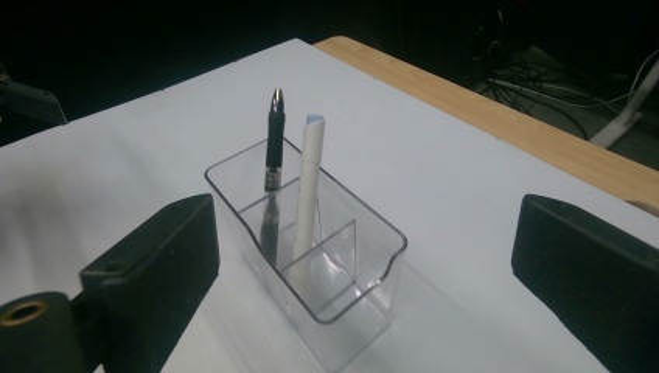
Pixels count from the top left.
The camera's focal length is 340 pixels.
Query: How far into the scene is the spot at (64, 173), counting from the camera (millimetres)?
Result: 380 mm
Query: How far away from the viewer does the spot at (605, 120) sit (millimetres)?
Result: 1542 mm
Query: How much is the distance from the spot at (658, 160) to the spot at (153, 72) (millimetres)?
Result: 1772 mm
